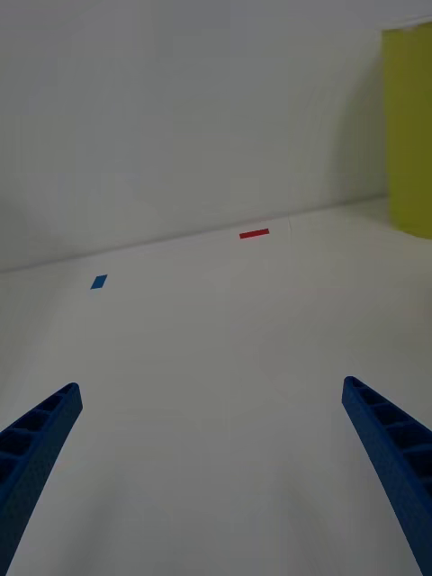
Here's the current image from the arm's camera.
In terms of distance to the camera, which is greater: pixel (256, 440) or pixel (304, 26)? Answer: Pixel (304, 26) sits farther back.
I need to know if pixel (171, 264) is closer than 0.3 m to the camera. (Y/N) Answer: N.
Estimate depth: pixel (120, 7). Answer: About 0.415 m.
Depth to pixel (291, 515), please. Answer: Close to 0.217 m.
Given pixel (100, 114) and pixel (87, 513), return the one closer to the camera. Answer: That's pixel (87, 513).
